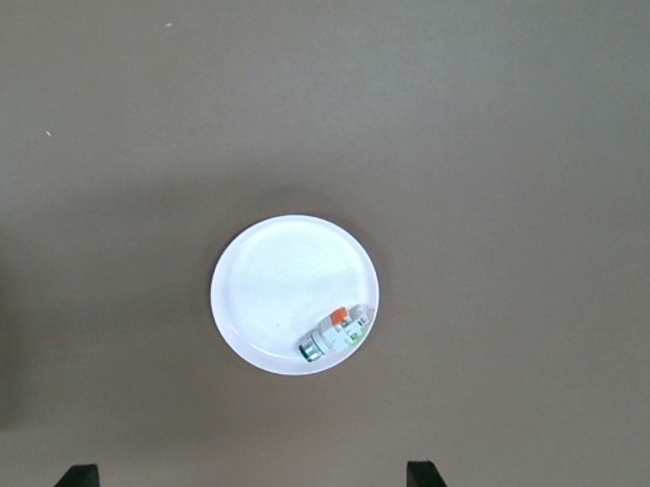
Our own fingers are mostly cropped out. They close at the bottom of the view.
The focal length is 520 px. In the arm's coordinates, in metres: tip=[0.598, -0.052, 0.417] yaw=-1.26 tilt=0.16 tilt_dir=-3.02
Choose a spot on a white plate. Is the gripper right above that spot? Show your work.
White plate: pixel (292, 267)
Going straight down, the gripper lands at: (284, 235)
Error right in the image ≈ 0.007 m
Error up in the image ≈ -0.036 m
Image right, in the arm's axes = (cos(yaw), sin(yaw)) = (cos(-1.26), sin(-1.26)) = (0.306, -0.952)
Image up, in the arm's axes = (-sin(yaw), cos(yaw)) = (0.952, 0.306)
Move = error right × image right + error up × image up = 0.007 × (0.306, -0.952) + (-0.036) × (0.952, 0.306) = (-0.032, -0.018) m
New position = tip + move = (0.598, -0.052) + (-0.032, -0.018) = (0.566, -0.070) m
Length of the move = √((-0.032)² + (-0.018)²) = 0.037 m
Lined up (within 0.02 m)? 0.037 ≥ 0.02, so no
